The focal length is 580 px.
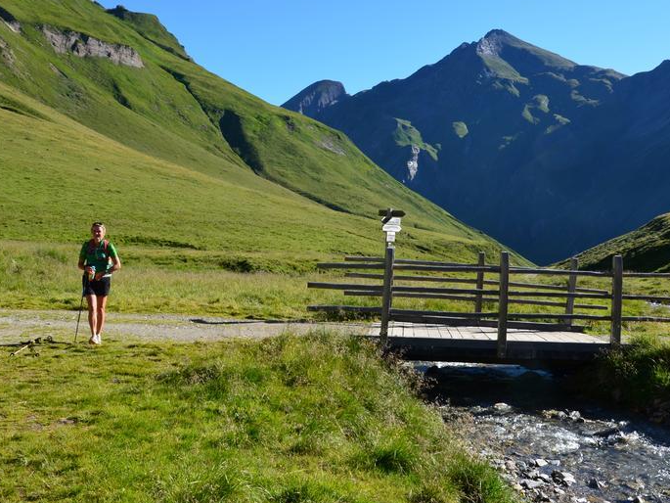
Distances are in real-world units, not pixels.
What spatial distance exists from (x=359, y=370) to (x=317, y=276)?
108ft

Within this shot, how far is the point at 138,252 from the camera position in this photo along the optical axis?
51020 mm

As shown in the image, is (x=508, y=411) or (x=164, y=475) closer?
(x=164, y=475)

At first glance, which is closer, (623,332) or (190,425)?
(190,425)

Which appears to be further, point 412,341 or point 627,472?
point 412,341

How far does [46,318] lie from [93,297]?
4443 millimetres

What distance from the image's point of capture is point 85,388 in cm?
958

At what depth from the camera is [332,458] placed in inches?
301

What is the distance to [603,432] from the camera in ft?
37.1

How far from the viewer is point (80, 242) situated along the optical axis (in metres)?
53.9

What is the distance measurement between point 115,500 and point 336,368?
5858 millimetres

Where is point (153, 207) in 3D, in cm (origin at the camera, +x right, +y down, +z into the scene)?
(-2390, -573, 7646)

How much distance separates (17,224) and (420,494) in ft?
200

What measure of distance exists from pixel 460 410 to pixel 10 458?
878cm

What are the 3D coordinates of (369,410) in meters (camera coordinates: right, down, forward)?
(0.59, 2.73, 10.00)

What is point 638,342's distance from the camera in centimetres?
1388

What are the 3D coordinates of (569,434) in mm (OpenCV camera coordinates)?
(4522, 3531, 11119)

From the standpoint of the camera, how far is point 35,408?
27.9ft

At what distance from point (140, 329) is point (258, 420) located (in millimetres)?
8200

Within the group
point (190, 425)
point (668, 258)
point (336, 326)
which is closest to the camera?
point (190, 425)

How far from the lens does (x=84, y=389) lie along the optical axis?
9455 mm

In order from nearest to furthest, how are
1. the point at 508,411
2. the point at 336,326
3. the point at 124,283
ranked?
1. the point at 508,411
2. the point at 336,326
3. the point at 124,283

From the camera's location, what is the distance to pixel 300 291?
2609 centimetres
